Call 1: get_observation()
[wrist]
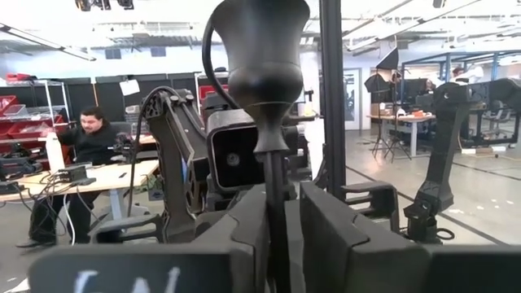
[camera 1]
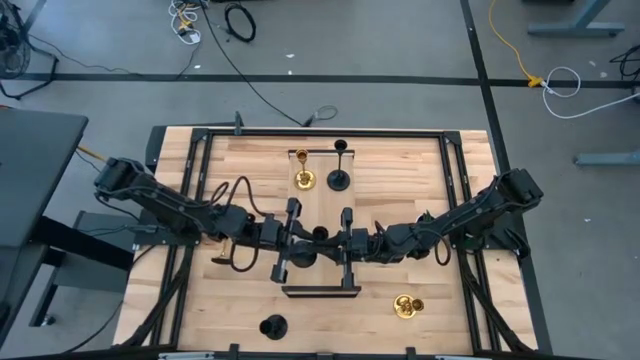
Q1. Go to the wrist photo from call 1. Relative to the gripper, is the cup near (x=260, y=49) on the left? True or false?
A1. True

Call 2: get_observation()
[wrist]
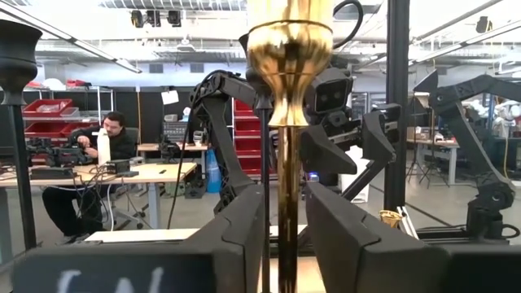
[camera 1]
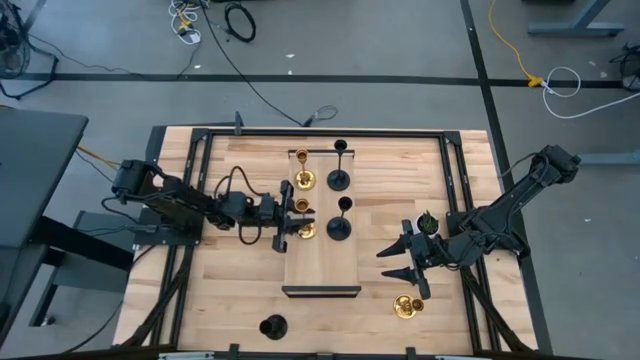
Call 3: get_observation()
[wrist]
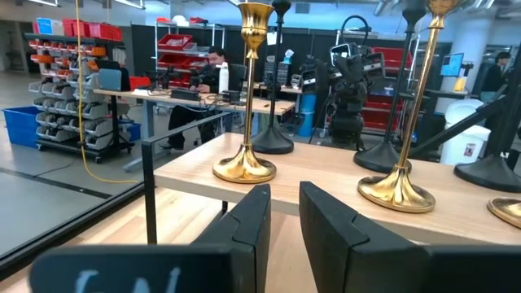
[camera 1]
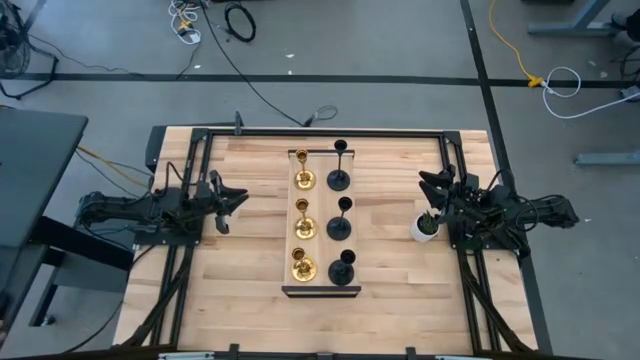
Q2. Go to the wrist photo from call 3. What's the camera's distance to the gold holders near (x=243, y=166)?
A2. 267 mm

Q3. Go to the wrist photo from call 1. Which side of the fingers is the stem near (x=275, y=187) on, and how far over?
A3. Left by 5 mm

